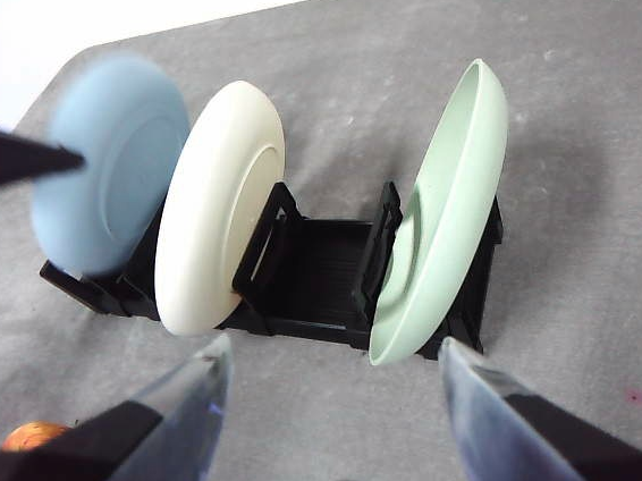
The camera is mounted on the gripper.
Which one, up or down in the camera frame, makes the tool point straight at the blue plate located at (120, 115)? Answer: Up.
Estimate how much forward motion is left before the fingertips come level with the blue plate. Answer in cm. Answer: About 27.2 cm.
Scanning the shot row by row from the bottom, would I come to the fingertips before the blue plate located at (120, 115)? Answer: Yes.
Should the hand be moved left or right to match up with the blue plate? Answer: Left.
